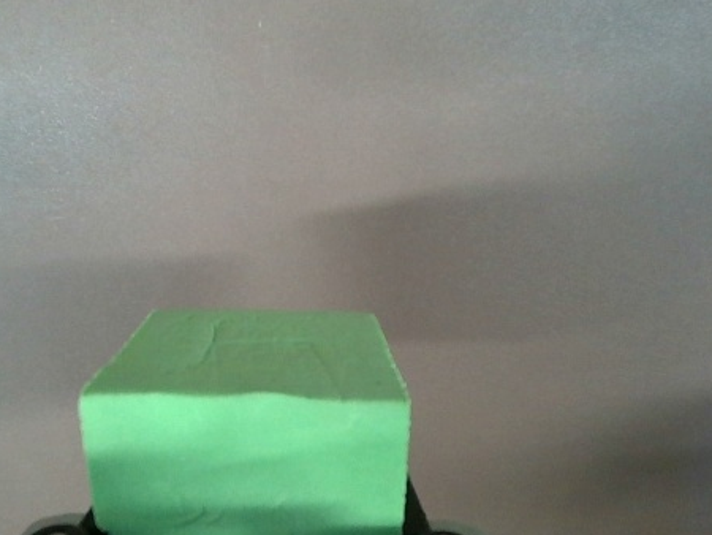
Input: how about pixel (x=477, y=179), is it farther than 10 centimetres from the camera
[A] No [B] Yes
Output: B
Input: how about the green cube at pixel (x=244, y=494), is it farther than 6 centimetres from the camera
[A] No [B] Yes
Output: B
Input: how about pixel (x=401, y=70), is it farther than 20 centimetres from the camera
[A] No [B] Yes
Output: B
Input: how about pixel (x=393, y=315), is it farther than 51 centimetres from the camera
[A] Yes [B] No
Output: B
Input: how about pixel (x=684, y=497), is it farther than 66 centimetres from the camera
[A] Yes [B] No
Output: B
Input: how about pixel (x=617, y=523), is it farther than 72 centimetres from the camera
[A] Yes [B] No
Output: B
